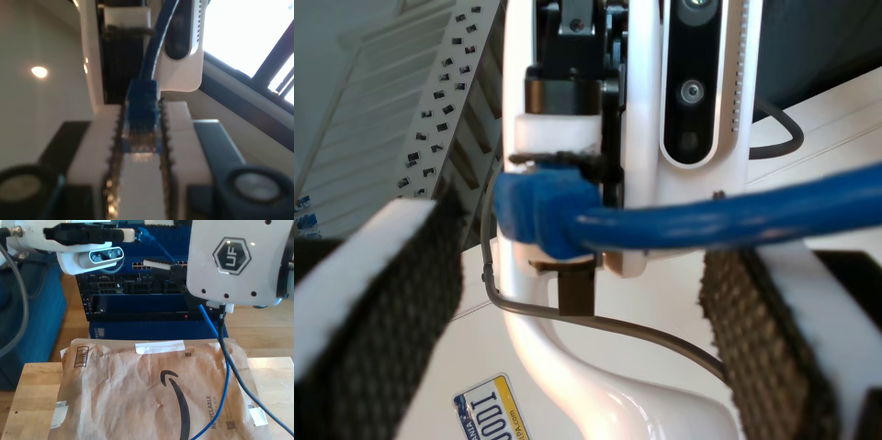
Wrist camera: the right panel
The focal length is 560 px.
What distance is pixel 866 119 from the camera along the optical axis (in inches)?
65.89

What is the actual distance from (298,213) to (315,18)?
120.4 centimetres

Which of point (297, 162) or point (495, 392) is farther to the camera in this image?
point (297, 162)

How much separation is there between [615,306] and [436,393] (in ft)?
1.648

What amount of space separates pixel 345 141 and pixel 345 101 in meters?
0.249

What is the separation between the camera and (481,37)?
3.526 m

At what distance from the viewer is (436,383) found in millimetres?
1428

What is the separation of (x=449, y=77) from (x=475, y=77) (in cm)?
15.6

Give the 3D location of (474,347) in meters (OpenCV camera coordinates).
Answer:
(-0.310, 0.333, 1.439)

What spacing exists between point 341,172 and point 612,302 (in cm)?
249.8

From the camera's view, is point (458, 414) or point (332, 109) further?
point (332, 109)

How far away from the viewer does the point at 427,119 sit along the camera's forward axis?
11.272 ft

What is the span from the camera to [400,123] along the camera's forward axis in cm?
342.4

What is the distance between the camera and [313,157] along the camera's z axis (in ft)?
11.050

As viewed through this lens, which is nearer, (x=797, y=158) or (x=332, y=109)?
(x=797, y=158)

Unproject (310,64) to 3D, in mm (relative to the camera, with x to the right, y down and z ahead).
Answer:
(-1725, -936, 3427)

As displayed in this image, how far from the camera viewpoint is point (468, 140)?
3716 mm

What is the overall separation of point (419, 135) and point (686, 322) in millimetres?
2475

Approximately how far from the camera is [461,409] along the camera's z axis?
139.8 centimetres

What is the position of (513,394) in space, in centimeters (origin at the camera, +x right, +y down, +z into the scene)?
(-20.2, 44.4, 140.9)

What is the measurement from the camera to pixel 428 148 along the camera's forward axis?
11.180 ft
